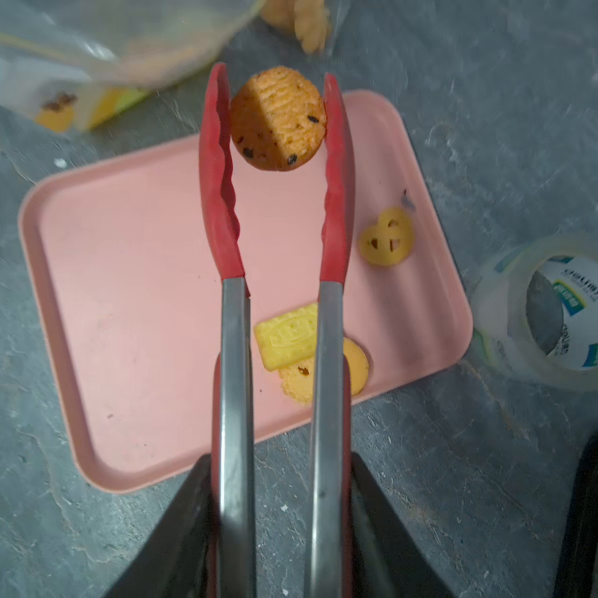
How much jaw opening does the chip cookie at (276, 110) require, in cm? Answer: About 3.9 centimetres.
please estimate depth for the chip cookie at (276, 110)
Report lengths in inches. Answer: About 5.4 inches.
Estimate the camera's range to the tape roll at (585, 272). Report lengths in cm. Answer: About 25.3 centimetres.
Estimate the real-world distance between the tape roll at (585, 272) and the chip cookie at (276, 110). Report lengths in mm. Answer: About 267 millimetres.
